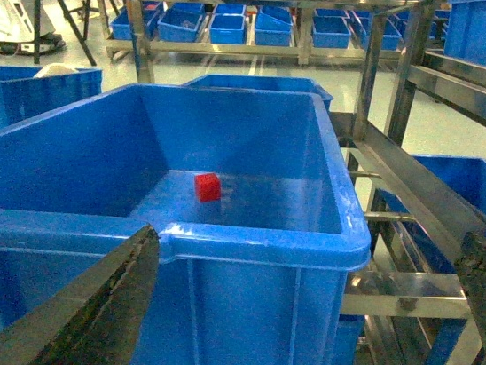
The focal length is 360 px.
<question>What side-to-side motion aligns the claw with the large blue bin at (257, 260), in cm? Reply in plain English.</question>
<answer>2.1 centimetres to the left or so.</answer>
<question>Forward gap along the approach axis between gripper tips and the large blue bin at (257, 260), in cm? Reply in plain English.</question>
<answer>It's 7.0 centimetres.</answer>
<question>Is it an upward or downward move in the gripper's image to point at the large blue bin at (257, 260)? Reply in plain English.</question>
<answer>Down from the camera's view.</answer>
